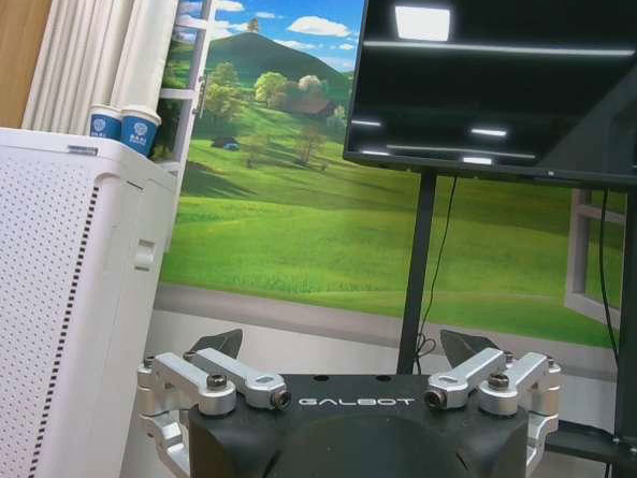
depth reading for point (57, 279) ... 0.8m
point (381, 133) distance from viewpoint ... 1.0m
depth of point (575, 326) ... 1.1m
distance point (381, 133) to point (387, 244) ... 0.3m
